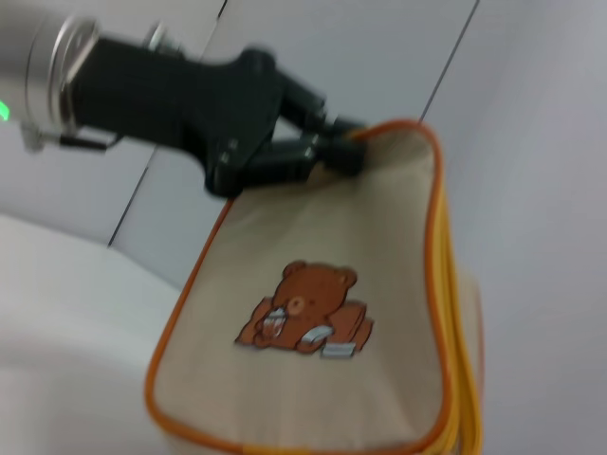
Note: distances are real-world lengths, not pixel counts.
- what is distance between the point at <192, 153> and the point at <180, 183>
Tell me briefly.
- The distance is about 24.6 inches.
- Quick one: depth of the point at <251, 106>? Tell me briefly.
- Estimated at 10.8 inches.
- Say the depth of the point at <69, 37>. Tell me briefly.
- Close to 10.7 inches.
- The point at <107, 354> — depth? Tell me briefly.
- It's roughly 20.6 inches from the lens.
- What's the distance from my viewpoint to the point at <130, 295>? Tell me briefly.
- Maybe 28.6 inches.
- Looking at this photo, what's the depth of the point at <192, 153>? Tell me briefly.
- 10.7 inches from the camera.
